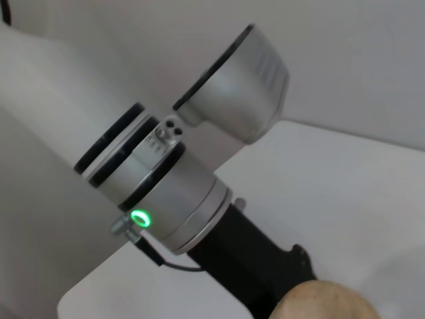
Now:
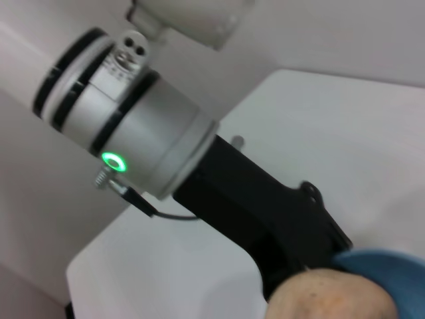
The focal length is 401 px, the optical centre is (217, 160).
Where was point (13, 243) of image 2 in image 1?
[8, 273]
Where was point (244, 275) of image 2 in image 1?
out of view
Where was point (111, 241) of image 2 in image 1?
[109, 282]
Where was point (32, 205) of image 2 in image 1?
[31, 236]
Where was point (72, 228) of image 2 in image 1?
[68, 263]
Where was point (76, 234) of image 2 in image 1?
[71, 269]
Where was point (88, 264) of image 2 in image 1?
[83, 304]
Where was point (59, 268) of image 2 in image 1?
[50, 303]
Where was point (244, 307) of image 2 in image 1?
out of view
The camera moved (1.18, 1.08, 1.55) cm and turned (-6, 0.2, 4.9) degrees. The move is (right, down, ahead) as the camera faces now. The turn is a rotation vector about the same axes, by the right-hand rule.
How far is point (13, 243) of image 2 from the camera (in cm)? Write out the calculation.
Same point in image 1: (8, 273)
Lens distortion: small
Corrected for the turn = (8, 273) rotated by (6, -0.2, -4.9) degrees = (20, 246)
Parallax in x = 20 − 13 = 7 px, too small to triangulate
Depth ≈ 115.8 cm
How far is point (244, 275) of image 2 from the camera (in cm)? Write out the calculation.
Same point in image 1: out of view, so can't triangulate
Depth ≈ 49.0 cm
